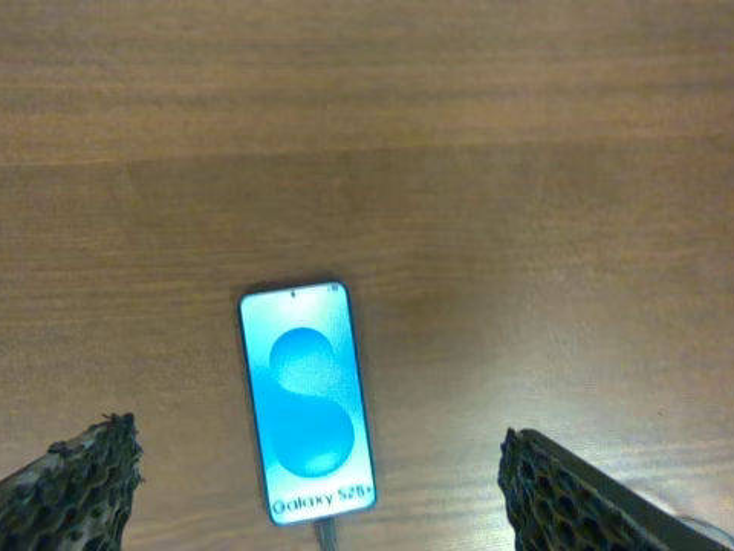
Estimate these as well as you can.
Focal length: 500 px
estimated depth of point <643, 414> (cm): 40.3
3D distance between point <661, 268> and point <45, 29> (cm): 48.1
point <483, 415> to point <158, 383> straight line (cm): 23.2
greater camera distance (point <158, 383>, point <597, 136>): point <597, 136>
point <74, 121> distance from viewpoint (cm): 31.1
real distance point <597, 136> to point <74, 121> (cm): 38.2
